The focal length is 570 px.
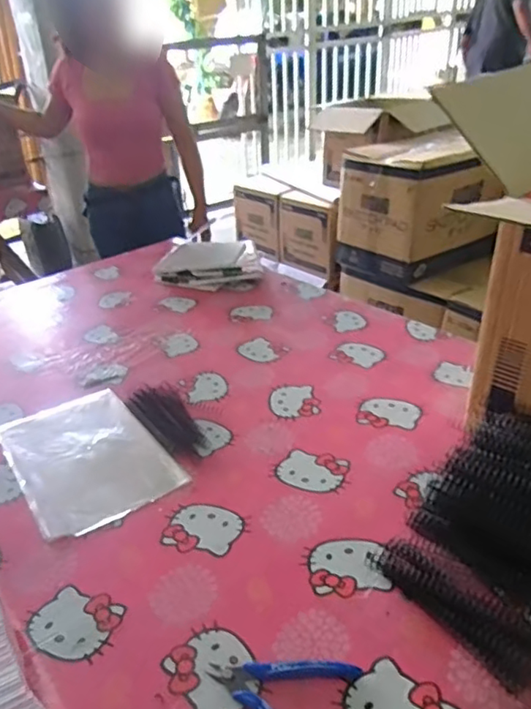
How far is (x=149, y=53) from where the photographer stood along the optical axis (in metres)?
1.708

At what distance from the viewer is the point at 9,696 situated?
0.375 metres

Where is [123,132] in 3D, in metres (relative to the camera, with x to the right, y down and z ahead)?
(-0.445, -0.680, 1.809)

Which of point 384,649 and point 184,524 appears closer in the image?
point 384,649

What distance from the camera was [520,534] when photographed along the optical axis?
0.658 meters

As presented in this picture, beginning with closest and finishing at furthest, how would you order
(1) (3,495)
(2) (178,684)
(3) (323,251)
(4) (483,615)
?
1. (2) (178,684)
2. (4) (483,615)
3. (1) (3,495)
4. (3) (323,251)

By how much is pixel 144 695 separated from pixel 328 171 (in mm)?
2168

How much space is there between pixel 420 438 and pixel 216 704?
1.381ft

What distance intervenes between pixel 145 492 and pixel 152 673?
8.70 inches

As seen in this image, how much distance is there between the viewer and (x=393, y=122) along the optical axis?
2.217 metres

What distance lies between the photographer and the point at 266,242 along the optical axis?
2.549 m

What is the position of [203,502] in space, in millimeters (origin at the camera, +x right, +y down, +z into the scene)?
(-72, 172, 646)

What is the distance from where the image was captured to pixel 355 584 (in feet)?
1.796

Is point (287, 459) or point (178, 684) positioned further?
point (287, 459)

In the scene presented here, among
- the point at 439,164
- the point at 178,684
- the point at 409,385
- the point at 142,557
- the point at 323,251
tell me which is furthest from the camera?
the point at 323,251

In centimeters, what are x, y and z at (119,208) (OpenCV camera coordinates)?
(-49.5, -48.2, 193.6)

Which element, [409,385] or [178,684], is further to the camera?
[409,385]

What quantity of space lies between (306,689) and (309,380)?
1.571 ft

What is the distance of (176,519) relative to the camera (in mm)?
622

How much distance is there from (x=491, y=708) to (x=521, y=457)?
29.6cm

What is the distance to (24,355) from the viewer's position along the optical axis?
3.168 ft

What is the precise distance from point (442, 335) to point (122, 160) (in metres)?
1.289

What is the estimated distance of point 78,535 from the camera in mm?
605
